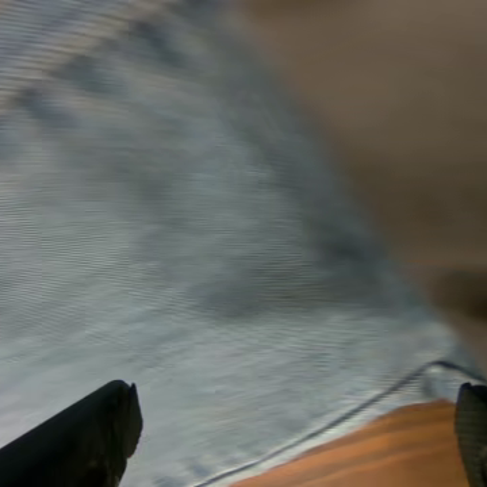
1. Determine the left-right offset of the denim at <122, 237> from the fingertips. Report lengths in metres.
0.04 m left
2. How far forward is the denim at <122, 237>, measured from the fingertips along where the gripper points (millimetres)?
16 mm
